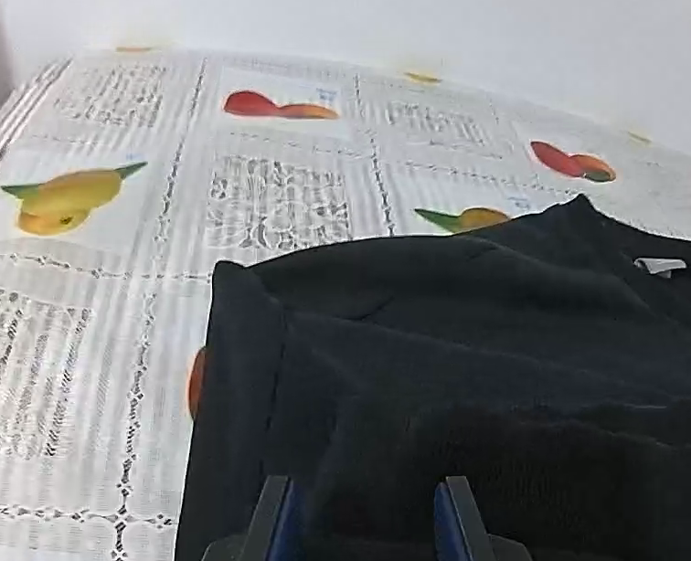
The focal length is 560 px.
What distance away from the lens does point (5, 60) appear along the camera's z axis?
408 mm

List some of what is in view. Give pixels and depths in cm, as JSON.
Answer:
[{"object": "fruit-print tablecloth", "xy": [56, 310], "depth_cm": 21.5}]

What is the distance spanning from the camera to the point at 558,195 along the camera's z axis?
36.6cm

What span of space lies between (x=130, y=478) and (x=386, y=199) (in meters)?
0.206

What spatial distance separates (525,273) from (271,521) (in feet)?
0.642

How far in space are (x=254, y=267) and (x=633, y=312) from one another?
7.62 inches

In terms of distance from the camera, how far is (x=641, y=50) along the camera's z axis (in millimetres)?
461

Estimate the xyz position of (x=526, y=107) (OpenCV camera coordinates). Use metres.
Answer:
(0.163, -0.163, 0.482)

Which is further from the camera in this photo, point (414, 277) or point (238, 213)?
point (238, 213)

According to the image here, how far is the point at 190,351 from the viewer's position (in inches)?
8.41

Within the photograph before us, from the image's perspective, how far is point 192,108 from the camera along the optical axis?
1.170 feet

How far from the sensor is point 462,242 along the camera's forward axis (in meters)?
0.258

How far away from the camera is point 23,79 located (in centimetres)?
42.3

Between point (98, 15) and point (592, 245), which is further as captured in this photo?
point (98, 15)

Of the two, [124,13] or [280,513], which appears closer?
[280,513]

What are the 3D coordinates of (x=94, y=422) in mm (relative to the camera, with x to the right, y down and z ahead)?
(-91, 49, 183)

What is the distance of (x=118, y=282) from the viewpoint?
0.233 meters

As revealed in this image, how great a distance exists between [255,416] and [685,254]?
29.7 cm
